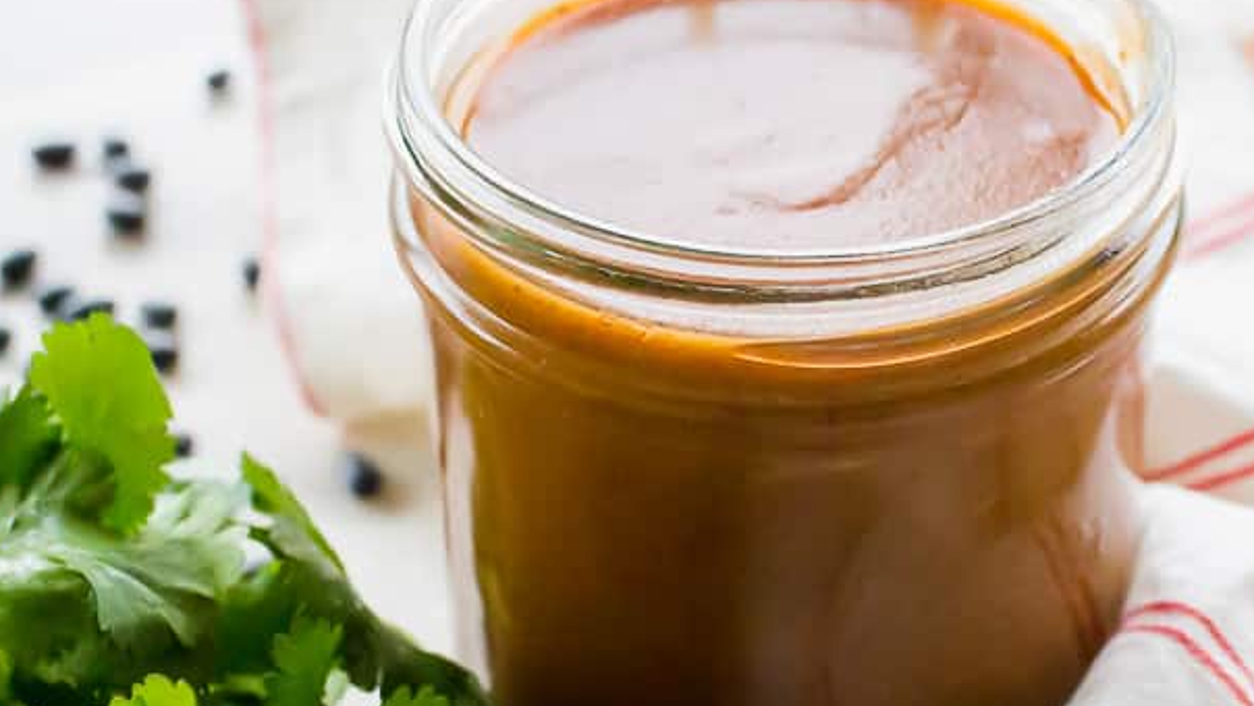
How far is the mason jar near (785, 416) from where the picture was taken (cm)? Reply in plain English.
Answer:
The mason jar near (785, 416) sits about 38.9 centimetres away.
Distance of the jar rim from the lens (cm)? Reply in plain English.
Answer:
The depth is 37.9 centimetres.
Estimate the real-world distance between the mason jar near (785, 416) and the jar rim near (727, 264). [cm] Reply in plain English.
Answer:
1.9 centimetres or so.
